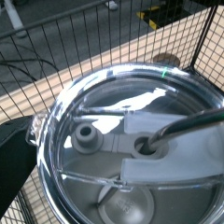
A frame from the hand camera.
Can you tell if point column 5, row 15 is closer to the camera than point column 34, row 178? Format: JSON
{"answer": false}
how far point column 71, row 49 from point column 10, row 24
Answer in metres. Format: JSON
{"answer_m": 0.56}
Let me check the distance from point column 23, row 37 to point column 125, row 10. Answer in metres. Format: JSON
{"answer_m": 0.78}
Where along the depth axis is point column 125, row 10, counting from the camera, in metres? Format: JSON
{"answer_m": 1.55}
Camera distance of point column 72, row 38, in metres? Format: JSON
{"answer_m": 1.45}
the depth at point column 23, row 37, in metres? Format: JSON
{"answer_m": 1.46}
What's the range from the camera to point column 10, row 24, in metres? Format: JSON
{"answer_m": 1.54}
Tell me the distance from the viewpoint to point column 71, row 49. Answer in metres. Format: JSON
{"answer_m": 1.39}
